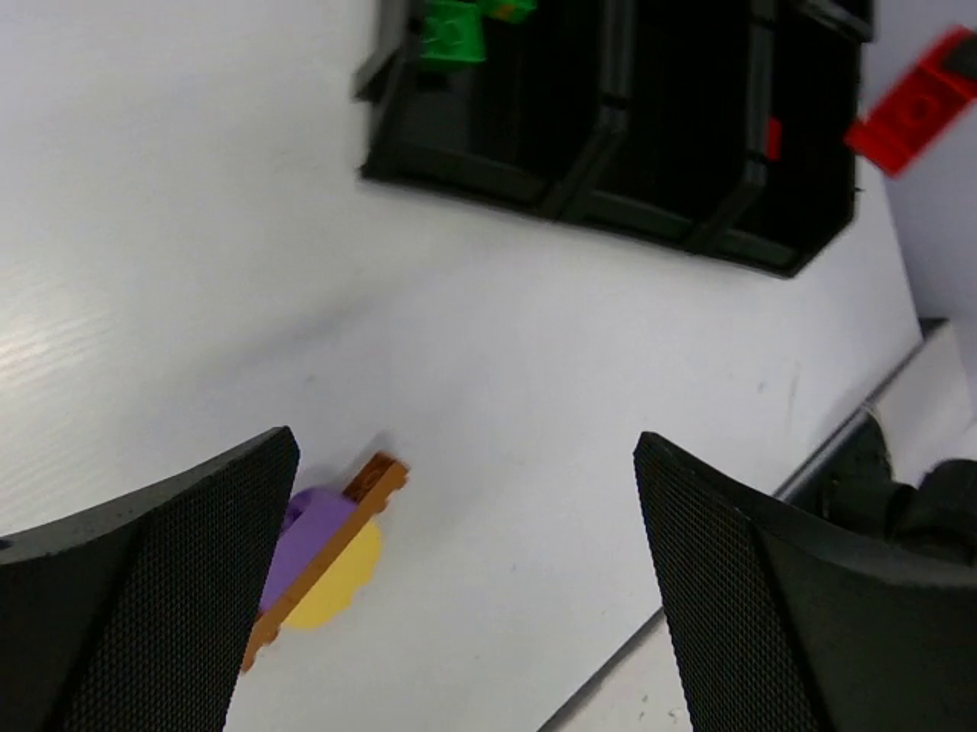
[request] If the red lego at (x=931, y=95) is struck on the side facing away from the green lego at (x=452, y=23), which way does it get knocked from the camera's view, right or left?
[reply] left
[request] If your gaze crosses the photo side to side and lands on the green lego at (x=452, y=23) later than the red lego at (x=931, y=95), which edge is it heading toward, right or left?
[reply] left
